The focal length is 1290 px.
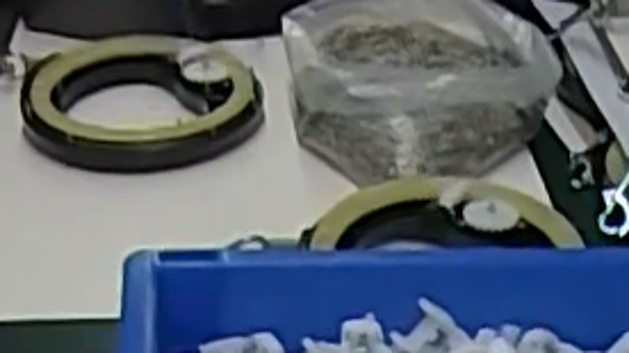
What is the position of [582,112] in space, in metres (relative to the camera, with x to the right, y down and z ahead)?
(0.159, -0.038, 0.765)

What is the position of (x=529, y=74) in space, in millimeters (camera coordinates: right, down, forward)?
(113, -54, 678)

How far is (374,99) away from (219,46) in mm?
160

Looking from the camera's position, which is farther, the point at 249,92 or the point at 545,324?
the point at 249,92

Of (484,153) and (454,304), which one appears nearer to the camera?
(454,304)

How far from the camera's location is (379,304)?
0.495 meters

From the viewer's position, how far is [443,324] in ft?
1.641

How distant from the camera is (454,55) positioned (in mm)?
714

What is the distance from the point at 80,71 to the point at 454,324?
0.333 meters

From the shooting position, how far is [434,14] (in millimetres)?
740

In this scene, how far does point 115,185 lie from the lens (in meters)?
0.775

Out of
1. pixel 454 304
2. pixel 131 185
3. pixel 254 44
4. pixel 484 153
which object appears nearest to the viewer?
pixel 454 304

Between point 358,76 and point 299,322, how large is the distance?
214 millimetres

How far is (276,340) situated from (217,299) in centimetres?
2.8

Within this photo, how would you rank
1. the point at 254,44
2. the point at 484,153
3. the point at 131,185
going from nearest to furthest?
the point at 484,153 < the point at 131,185 < the point at 254,44

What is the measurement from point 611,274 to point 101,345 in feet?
0.707

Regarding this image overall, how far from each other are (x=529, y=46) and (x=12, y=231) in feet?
1.198

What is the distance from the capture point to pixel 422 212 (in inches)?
23.67

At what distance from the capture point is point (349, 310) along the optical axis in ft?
1.626

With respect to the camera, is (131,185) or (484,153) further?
(131,185)

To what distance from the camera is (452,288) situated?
1.635 feet

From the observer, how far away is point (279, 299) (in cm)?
49.2

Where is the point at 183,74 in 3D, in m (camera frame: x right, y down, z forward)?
(-0.078, -0.061, 0.769)
